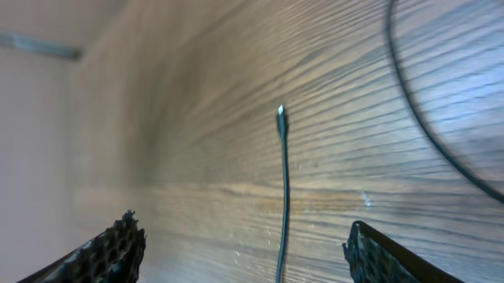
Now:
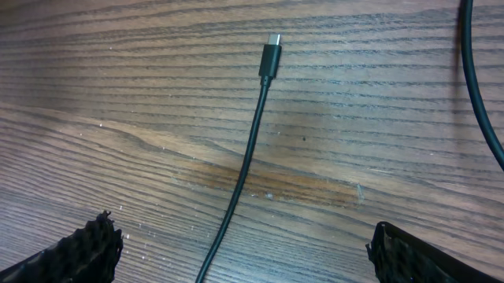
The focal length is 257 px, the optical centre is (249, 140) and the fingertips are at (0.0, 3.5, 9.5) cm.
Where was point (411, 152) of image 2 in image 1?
[393, 156]
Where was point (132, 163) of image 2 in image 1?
[230, 207]
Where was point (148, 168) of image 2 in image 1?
[239, 208]
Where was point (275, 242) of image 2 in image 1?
[319, 245]
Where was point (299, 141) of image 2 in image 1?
[314, 168]
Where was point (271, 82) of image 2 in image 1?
[287, 135]
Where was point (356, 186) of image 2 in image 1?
[361, 192]
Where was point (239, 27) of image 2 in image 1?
[263, 108]
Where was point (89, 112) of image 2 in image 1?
[205, 180]
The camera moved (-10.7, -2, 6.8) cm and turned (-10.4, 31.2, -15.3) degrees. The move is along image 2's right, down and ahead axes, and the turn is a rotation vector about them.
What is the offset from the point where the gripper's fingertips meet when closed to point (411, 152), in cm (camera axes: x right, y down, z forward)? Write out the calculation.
Match in image 1: (393, 156)
Lens distortion: small
With the camera's turn undone = (393, 156) rotated by (10.4, -31.2, 15.3) degrees = (239, 125)
Disparity in x = 239 − 411 = -172 px
Pixels from centre = 239 − 249 = -10 px
Depth = (focal length × move right − pixels from centre × move ahead) ÷ disparity = (257 × (-10.7) − (-10) × 6.8) ÷ (-172) = (-2749.9 − (-68)) ÷ (-172) = -2681.9 ÷ (-172) = 15.6 cm
Right of the camera = (x − centre x) × depth ÷ focal length = (411 − 249) × 15.6 ÷ 257 = 9.8 cm
Down from the camera = (y − centre y) × depth ÷ focal length = (152 − 140) × 15.6 ÷ 257 = 0.7 cm
Offset = (right, down, depth) − fingertips = (9.8, 0.7, 15.6) − (0.0, 3.5, 9.5) = (9.8, -2.8, 6.1) cm
Between the fingers? no
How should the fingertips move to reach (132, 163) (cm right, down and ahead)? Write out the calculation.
Match in image 1: (230, 207)
Lens distortion: small
With the camera's turn undone = (230, 207) rotated by (10.4, -31.2, 15.3) degrees = (55, 138)
Disparity in x = 55 − 132 = -77 px
Pixels from centre = 55 − 249 = -194 px
Depth = (focal length × move right − pixels from centre × move ahead) ÷ disparity = (257 × (-10.7) − (-194) × 6.8) ÷ (-77) = (-2749.9 − (-1319.2)) ÷ (-77) = -1430.7 ÷ (-77) = 18.6 cm
Right of the camera = (x − centre x) × depth ÷ focal length = (132 − 249) × 18.6 ÷ 257 = -8.5 cm
Down from the camera = (y − centre y) × depth ÷ focal length = (163 − 140) × 18.6 ÷ 257 = 1.7 cm
Offset = (right, down, depth) − fingertips = (-8.5, 1.7, 18.6) − (0.0, 3.5, 9.5) = (-8.5, -1.8, 9.1) cm
Between the fingers? no
